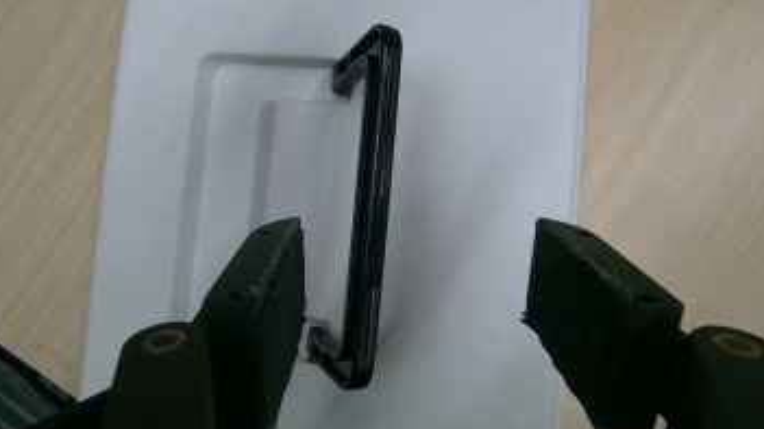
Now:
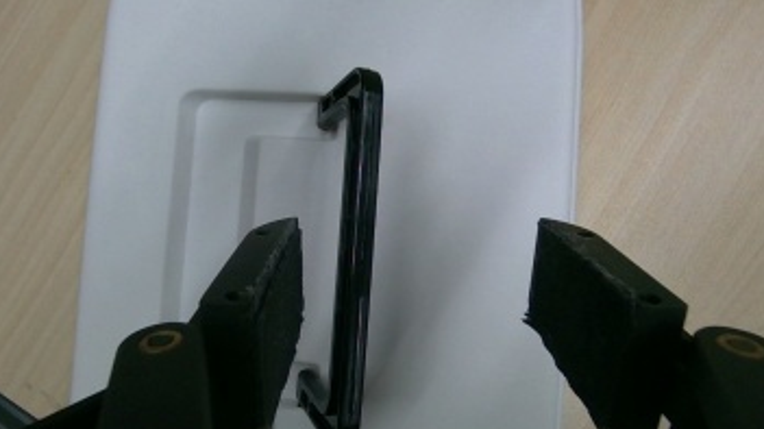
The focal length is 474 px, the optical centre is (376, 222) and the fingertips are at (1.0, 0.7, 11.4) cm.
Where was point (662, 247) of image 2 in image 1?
[663, 217]
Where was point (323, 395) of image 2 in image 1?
[335, 345]
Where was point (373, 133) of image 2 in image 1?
[391, 92]
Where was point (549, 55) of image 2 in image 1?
[558, 25]
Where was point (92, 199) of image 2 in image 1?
[108, 168]
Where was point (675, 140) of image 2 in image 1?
[676, 114]
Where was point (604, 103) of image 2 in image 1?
[608, 77]
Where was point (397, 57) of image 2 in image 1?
[413, 21]
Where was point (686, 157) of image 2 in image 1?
[687, 131]
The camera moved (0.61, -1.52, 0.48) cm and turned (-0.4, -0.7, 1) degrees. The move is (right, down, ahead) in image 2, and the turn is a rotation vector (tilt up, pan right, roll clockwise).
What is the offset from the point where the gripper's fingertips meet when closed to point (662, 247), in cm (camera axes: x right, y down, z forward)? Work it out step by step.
Match in image 1: (663, 217)
Lens distortion: small
Corrected for the turn = (663, 217) rotated by (0.4, 0.7, -1) degrees = (671, 209)
Shift in y = 209 - 247 = -38 px
Pixels from centre = 209 - 222 = -13 px
Depth = (focal length * move down - pixels from centre * move ahead) / shift = (474 * (-1.52) - (-13) * 0.48) / (-38) = (-720.48 - (-6.24)) / (-38) = -714.24 / (-38) = 18.8 cm
Right of the camera = (x - centre x) * depth / focal length = (662 - 376) * 18.8 / 474 = 11.3 cm
Down from the camera = (y - centre y) * depth / focal length = (247 - 222) * 18.8 / 474 = 1.0 cm
From the fingertips = (right, down, depth) - fingertips = (11.3, 1.0, 18.8) - (1.0, 0.7, 11.4) = (10.3, 0.3, 7.4) cm
Between the fingers? no
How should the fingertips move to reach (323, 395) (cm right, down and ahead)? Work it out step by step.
Match in image 1: (335, 345)
Lens distortion: small
Corrected for the turn = (335, 345) rotated by (0.4, 0.7, -1) degrees = (343, 342)
Shift in y = 342 - 395 = -53 px
Pixels from centre = 342 - 222 = 120 px
Depth = (focal length * move down - pixels from centre * move ahead) / shift = (474 * (-1.52) - 120 * 0.48) / (-53) = (-720.48 - 57.6) / (-53) = -778.08 / (-53) = 14.7 cm
Right of the camera = (x - centre x) * depth / focal length = (323 - 376) * 14.7 / 474 = -1.6 cm
Down from the camera = (y - centre y) * depth / focal length = (395 - 222) * 14.7 / 474 = 5.4 cm
From the fingertips = (right, down, depth) - fingertips = (-1.6, 5.4, 14.7) - (1.0, 0.7, 11.4) = (-2.6, 4.7, 3.3) cm
Between the fingers? no
